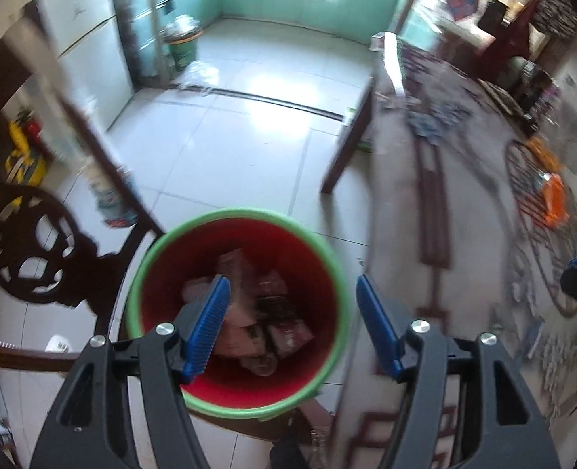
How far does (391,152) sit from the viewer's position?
0.925ft

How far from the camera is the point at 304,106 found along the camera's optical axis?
1.327 metres

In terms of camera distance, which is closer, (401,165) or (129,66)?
(401,165)

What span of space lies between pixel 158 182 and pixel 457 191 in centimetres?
112.8

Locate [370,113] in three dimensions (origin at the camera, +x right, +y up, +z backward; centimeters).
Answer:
(24.7, 36.2, -65.7)

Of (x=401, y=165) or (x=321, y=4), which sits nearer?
(x=401, y=165)

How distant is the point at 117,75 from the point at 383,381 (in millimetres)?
1691

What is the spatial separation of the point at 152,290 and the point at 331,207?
0.911 m

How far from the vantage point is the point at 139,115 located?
115.7 centimetres

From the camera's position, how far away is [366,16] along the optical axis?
157.3 centimetres

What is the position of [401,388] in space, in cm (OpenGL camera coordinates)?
(9.4, -13.5, -16.7)

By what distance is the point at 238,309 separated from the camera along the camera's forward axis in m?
0.336

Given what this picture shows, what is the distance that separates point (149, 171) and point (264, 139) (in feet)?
1.953

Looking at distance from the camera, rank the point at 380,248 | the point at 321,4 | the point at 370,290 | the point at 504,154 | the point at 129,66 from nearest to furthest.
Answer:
the point at 370,290 < the point at 380,248 < the point at 504,154 < the point at 129,66 < the point at 321,4

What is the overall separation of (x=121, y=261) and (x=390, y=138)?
0.511 metres

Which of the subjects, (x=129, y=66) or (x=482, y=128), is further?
(x=129, y=66)

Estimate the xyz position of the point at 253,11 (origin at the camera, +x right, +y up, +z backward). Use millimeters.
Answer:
(-375, 2220, -1733)

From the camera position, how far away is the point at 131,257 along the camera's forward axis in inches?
17.19

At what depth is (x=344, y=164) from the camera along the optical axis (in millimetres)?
899

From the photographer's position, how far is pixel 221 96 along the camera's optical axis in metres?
1.279

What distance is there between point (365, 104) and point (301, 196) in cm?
52.8

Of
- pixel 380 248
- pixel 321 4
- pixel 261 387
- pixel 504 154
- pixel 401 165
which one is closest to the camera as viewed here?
pixel 380 248

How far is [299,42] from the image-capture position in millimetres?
1691
